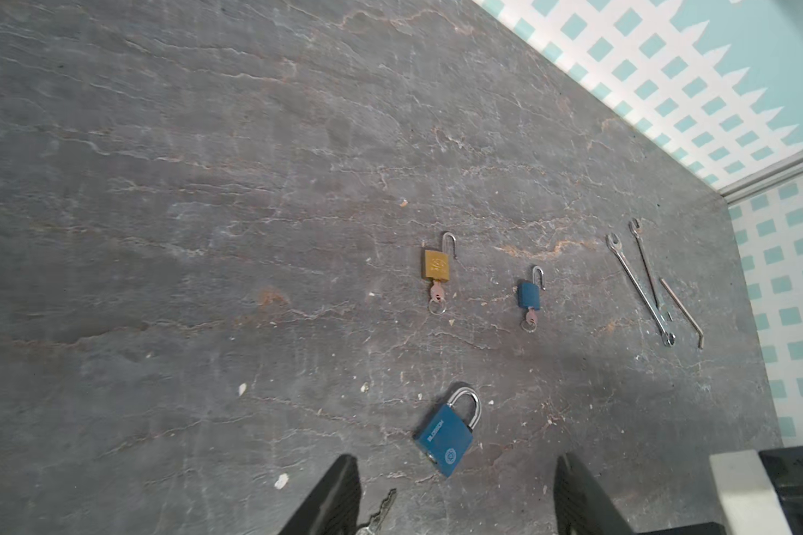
> If the gripper shifted slightly right, as seen from its camera, would its distance to the small blue padlock at (530, 296) become larger or smaller?
smaller
> If the camera had to face away from the small blue padlock at (530, 296), which way would it rotate, left or right?
left
> A curtain is lowered over the photo from its top edge. Which of the key at (374, 523) or the brass padlock at (435, 266) gets covered first?
the brass padlock
